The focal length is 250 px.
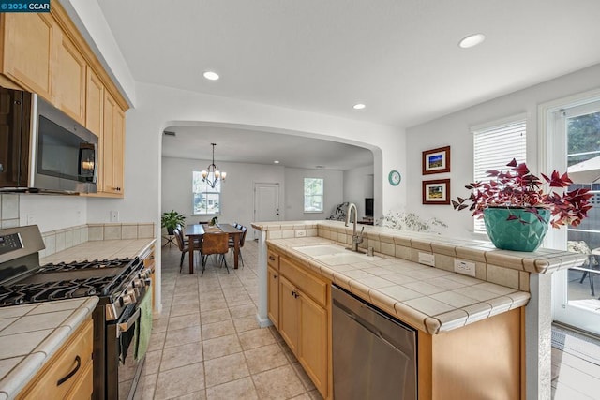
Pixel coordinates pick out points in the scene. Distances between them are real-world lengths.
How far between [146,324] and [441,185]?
3.92 meters

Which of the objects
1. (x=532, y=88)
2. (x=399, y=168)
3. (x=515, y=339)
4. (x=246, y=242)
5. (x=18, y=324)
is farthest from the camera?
(x=246, y=242)

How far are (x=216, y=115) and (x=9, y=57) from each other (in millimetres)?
2018

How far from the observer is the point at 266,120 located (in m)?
3.27

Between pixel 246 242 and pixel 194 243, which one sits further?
pixel 246 242

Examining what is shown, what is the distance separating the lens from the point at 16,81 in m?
1.06

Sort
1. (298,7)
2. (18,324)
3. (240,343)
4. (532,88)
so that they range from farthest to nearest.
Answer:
(532,88) > (240,343) > (298,7) > (18,324)

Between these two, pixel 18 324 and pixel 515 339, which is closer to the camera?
pixel 18 324

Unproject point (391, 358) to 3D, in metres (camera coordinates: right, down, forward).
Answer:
(0.37, 0.64, 0.99)

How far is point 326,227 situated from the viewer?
256 cm

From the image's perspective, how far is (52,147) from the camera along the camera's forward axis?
3.91 ft

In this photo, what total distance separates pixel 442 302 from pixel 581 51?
2.71m

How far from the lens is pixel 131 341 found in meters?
1.36

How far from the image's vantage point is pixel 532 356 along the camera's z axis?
41.2 inches

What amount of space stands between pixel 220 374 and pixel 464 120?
4.07 m

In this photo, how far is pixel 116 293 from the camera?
1.18 metres

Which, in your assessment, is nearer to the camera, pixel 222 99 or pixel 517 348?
pixel 517 348

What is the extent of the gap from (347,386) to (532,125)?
325 centimetres

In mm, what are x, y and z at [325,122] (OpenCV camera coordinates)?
(385, -1162, 3699)

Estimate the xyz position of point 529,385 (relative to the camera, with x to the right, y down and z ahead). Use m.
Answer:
(0.98, 0.80, 1.06)

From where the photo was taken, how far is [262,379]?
1782 mm

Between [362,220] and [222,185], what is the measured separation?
4487 millimetres

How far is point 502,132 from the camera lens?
3.04 m
